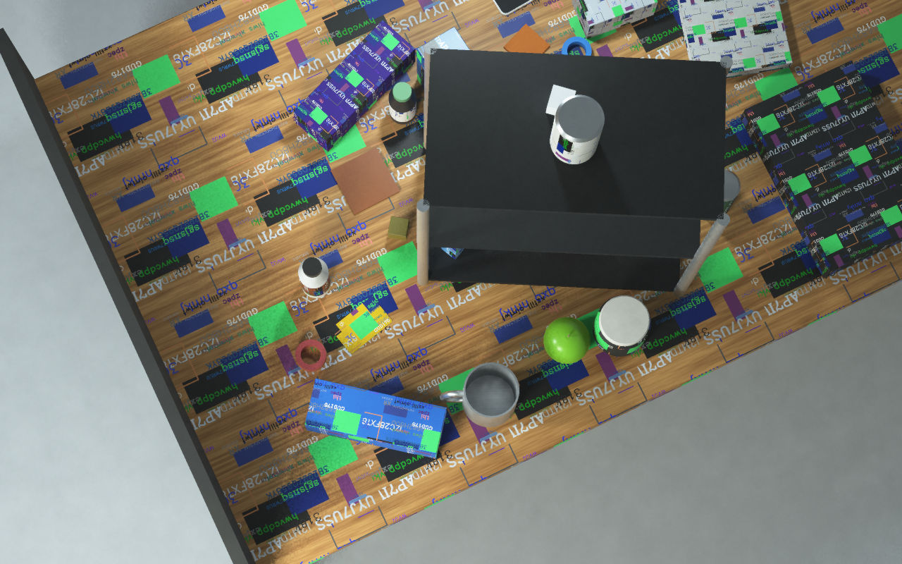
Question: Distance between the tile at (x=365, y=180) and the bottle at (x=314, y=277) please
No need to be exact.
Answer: They're about 0.2 m apart.

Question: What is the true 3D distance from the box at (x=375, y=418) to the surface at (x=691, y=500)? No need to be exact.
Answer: About 0.9 m, straight-line.

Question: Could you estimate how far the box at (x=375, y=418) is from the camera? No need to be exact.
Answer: Roughly 3.3 m.

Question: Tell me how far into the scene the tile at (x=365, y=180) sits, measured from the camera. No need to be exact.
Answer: 3.4 m, roughly.

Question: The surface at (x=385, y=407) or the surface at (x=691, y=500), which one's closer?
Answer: I'd say the surface at (x=385, y=407).

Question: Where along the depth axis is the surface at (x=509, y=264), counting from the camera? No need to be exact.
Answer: It's about 3.4 m away.

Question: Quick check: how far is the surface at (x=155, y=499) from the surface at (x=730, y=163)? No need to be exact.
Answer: roughly 1.3 m

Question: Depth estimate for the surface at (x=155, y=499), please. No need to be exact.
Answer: 3.9 m or so.

